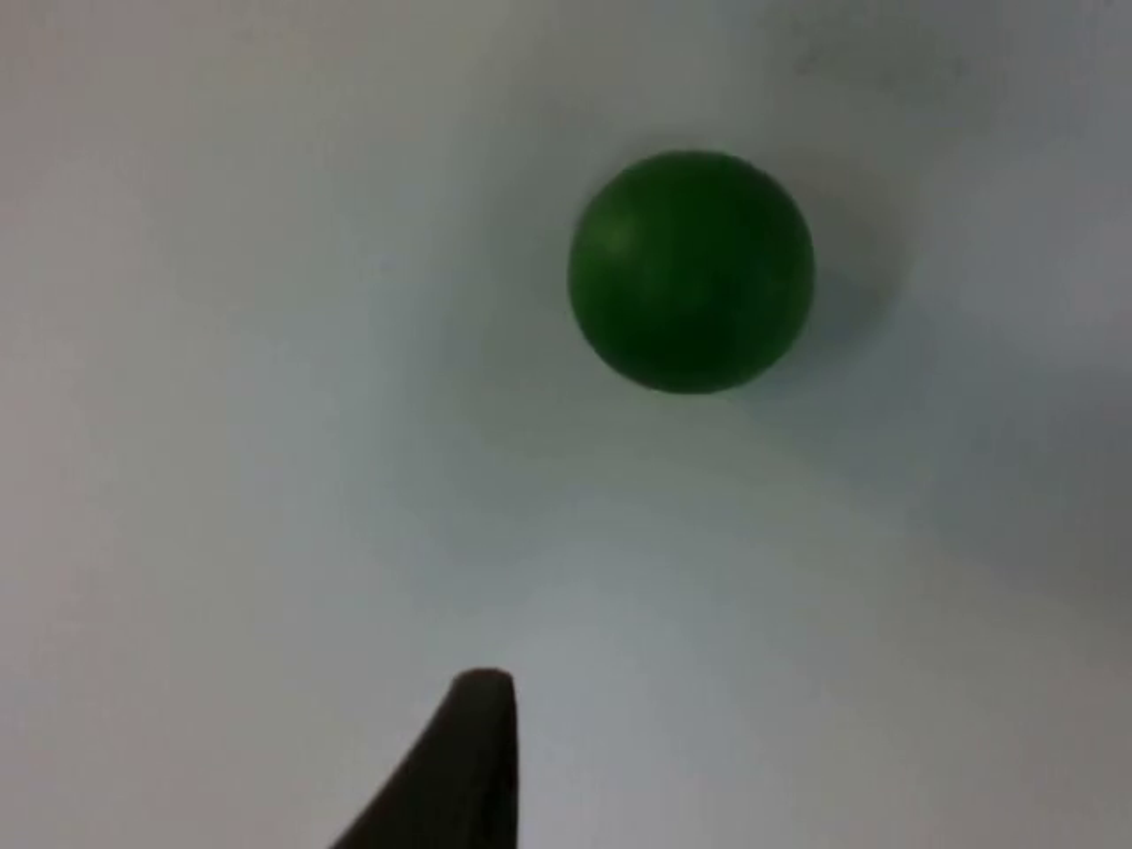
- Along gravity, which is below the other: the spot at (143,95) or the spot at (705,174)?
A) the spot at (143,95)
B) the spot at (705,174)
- A)
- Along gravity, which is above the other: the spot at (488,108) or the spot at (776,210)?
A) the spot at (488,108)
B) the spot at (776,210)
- B)
